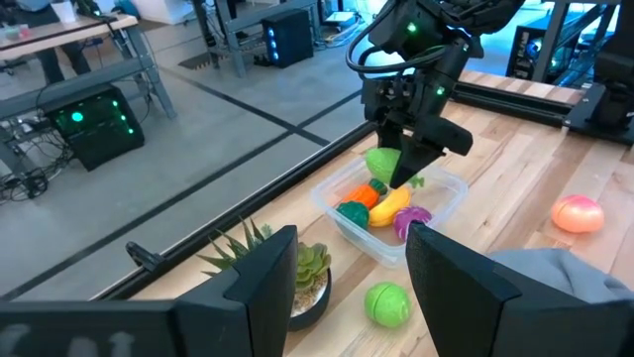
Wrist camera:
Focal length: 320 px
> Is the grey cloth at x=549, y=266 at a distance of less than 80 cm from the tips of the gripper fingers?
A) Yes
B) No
A) Yes
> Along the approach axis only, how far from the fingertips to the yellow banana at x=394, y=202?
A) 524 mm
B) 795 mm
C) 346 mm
C) 346 mm
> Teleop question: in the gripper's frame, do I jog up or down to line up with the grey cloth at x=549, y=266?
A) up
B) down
B) down
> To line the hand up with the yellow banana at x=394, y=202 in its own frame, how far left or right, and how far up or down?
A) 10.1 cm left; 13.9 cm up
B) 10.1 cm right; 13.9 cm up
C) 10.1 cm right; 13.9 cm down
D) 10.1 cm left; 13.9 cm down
C) 10.1 cm right; 13.9 cm down
